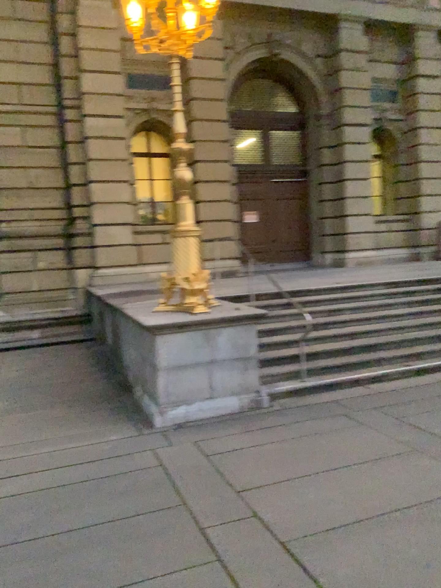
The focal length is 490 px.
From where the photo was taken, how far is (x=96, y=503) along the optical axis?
143 inches

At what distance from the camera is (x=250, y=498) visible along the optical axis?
358cm

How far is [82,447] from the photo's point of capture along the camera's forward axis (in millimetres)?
4676

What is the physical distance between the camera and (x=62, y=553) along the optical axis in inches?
119

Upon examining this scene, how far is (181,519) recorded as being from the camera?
3.35 meters

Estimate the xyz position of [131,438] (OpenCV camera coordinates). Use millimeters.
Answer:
(-881, 1504, 4863)

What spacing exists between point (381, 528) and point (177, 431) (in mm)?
2396

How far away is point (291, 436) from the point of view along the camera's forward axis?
4691 millimetres

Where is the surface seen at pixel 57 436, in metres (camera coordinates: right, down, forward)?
(-1.65, 1.51, 4.97)

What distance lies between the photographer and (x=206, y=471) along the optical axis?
13.4ft

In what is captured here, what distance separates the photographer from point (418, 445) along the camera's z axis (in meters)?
4.27

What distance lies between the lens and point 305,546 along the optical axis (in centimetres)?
295

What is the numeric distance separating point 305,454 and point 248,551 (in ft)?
4.74

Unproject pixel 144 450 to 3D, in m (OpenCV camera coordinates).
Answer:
(-0.70, 1.52, 4.57)
